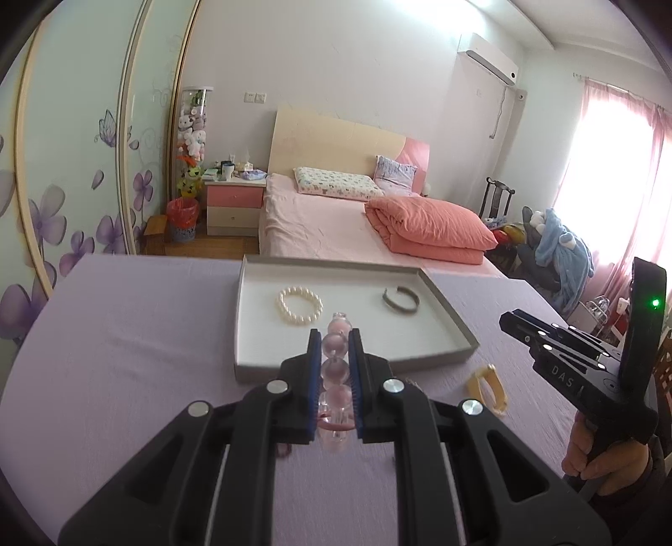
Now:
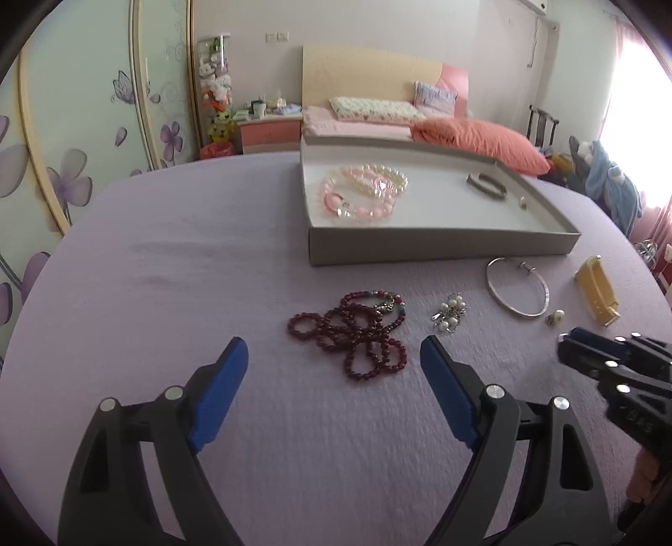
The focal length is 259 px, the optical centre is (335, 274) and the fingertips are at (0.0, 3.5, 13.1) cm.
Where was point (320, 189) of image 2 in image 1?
[250, 315]
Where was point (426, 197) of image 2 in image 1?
[339, 319]
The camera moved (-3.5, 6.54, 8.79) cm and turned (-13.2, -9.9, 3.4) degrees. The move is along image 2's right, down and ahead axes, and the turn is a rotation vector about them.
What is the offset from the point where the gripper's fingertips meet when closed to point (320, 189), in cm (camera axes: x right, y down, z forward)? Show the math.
Match in image 1: (250, 315)
Lens distortion: too large to triangulate
Depth ≈ 24.7 cm
Right of the camera ≈ -1.5 cm
Down from the camera ≈ -8.5 cm
From the fingertips = (right, down, depth) - fingertips = (-1.5, -8.5, 24.7) - (0.0, 3.5, 13.1) = (-1.5, -12.0, 11.6) cm
Would the fingertips close on that exact spot? no
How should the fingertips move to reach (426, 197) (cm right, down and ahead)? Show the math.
Match in image 1: (339, 319)
Lens distortion: too large to triangulate
Depth ≈ 27.0 cm
Right of the camera ≈ 10.2 cm
Down from the camera ≈ -8.7 cm
From the fingertips = (right, down, depth) - fingertips = (10.2, -8.7, 27.0) - (0.0, 3.5, 13.1) = (10.2, -12.2, 13.9) cm
Would the fingertips close on that exact spot? no
